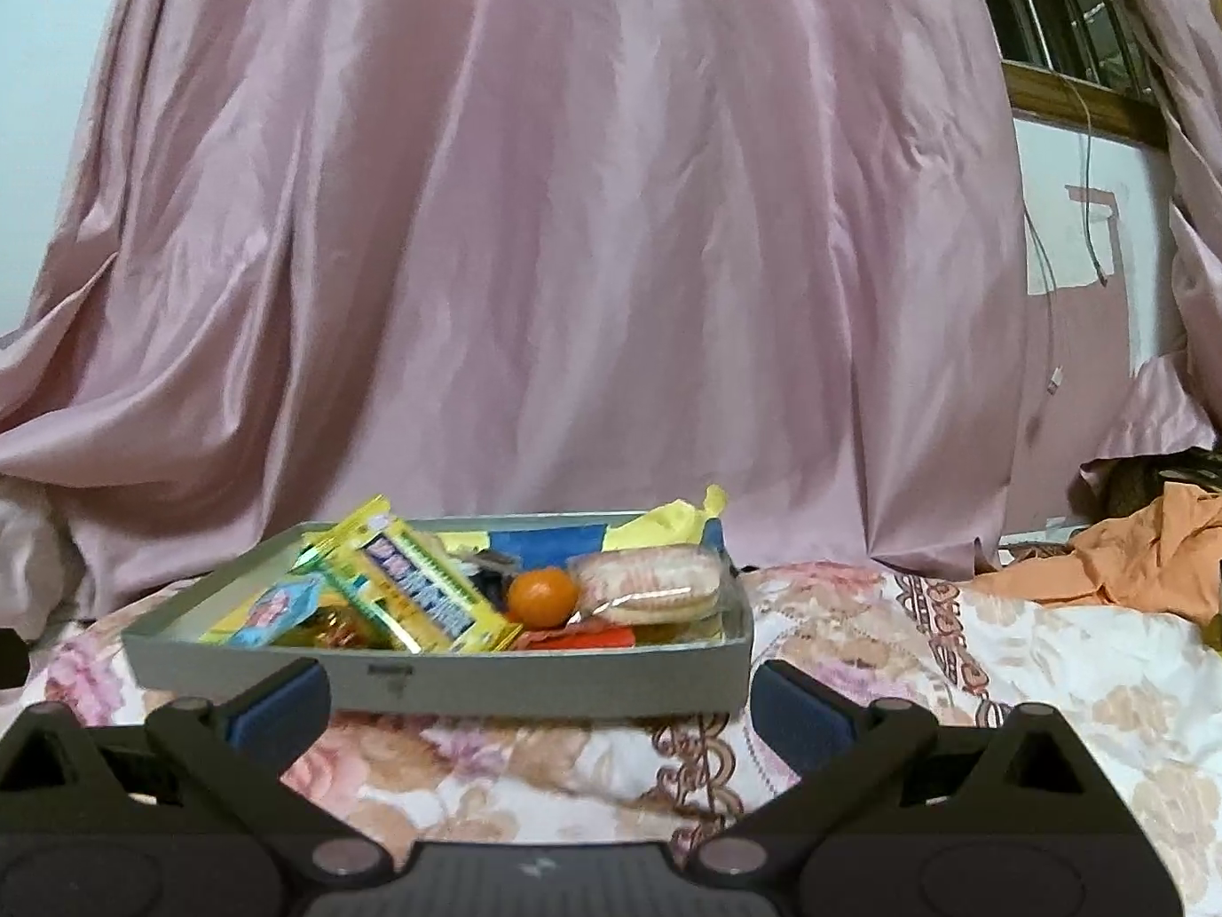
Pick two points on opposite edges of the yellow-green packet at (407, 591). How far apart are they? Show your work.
True size: about 5.1 cm
Endpoints: (377, 625), (442, 555)
Apparent size = sqrt((442 - 377)^2 + (625 - 555)^2) = 96 px
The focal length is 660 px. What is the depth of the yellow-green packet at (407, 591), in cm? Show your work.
Distance = focal length * true size / apparent size = 660 * 5.1 / 96 = 35.1 cm
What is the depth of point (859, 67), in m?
0.532
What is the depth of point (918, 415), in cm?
57.5
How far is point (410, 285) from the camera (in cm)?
66.3
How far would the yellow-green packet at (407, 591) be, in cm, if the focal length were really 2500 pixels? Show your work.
Distance = focal length * true size / apparent size = 2500 * 5.1 / 96 = 132.8 cm
